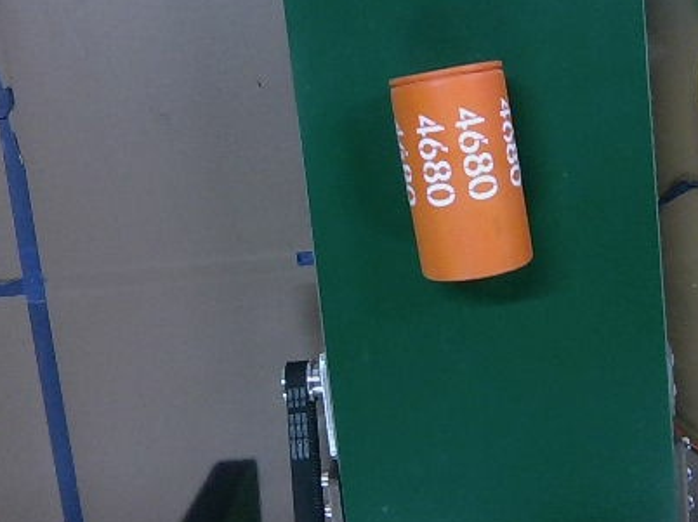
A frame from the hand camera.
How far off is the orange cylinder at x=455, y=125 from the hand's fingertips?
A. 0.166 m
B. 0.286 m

A. 0.166 m

